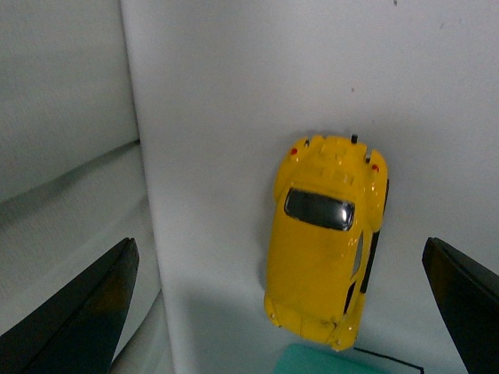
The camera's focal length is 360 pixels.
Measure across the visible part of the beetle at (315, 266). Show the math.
True size ≈ 9.1 cm
Endpoints: (301, 337), (341, 136)
Size in the image = √((341 − 301)² + (337 − 136)²) = 205 px
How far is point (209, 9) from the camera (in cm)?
15.5
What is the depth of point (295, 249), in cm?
13.6
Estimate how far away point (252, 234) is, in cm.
18.9
